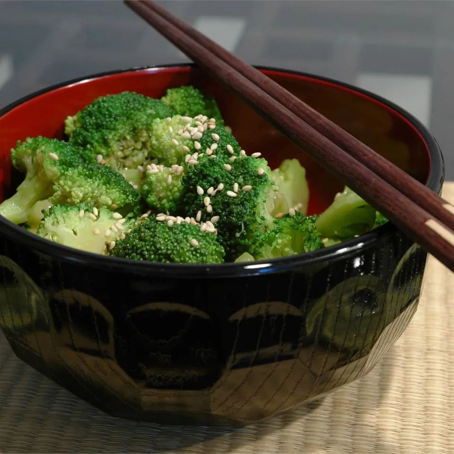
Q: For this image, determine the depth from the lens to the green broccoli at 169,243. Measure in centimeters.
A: 28.9 centimeters
